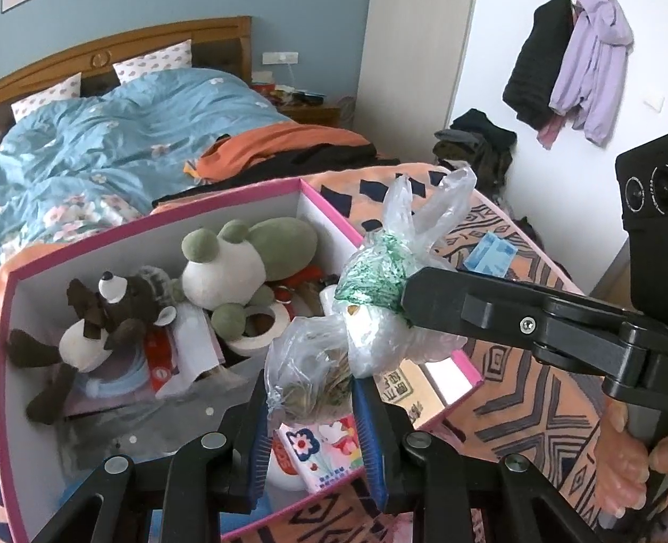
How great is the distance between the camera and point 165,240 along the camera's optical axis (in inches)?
10.12

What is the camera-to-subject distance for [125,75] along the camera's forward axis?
121.7 centimetres

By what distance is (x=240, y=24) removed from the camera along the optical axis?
1.467 metres

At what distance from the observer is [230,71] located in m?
1.596

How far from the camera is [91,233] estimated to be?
0.512m

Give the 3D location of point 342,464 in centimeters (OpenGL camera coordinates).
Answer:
(0.6, -11.5, -17.3)

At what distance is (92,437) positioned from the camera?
174mm

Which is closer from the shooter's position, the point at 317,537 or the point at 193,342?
the point at 317,537

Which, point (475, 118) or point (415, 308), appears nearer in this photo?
point (415, 308)

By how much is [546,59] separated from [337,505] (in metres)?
1.600

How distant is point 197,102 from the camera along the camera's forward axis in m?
1.175

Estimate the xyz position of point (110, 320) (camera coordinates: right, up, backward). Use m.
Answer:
(-0.172, -0.035, -0.208)

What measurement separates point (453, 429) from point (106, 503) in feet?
0.902

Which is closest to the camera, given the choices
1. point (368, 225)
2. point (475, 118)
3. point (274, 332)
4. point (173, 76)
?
point (274, 332)

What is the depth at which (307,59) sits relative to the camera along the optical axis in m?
1.877

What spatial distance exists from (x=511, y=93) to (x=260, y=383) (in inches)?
63.56

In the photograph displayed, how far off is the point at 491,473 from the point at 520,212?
1688 millimetres

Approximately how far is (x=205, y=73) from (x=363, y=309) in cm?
167.1

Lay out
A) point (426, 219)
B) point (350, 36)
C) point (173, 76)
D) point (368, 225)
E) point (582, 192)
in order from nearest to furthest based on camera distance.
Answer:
point (426, 219), point (368, 225), point (582, 192), point (173, 76), point (350, 36)

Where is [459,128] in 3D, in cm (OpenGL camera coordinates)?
(63.9, 73.1, -147.6)

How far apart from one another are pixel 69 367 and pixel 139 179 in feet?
2.162

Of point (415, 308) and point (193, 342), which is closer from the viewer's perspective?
point (415, 308)

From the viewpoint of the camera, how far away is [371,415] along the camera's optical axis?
0.087m
